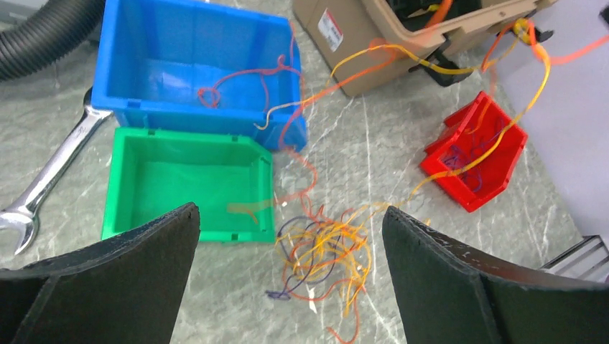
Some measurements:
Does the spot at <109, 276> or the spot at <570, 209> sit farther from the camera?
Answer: Looking at the spot at <109, 276> and the spot at <570, 209>, the one further back is the spot at <570, 209>.
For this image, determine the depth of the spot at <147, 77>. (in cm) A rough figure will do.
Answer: From the viewpoint of this photo, the spot at <147, 77> is 43 cm away.
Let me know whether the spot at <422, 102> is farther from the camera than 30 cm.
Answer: Yes
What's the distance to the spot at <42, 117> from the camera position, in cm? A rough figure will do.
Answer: Looking through the camera, the spot at <42, 117> is about 37 cm away.
